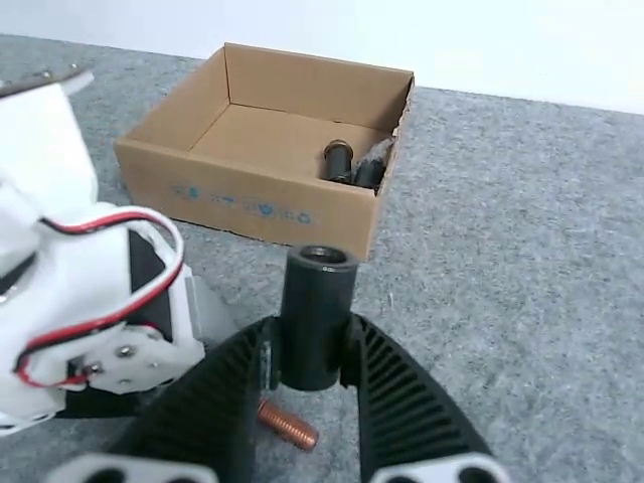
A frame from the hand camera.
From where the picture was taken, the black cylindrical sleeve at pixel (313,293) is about 12.3 cm away.
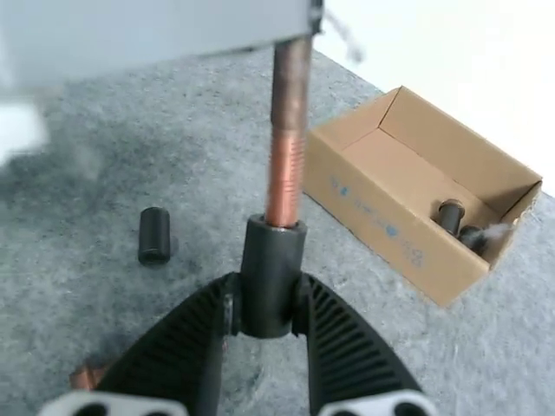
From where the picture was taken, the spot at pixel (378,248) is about 28.6 cm away.
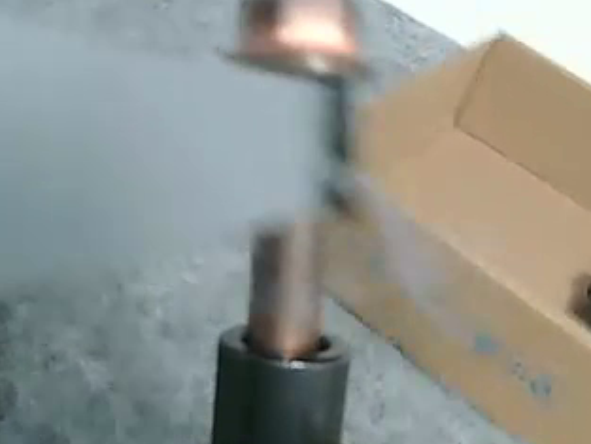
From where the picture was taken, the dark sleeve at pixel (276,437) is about 10.5 cm away.
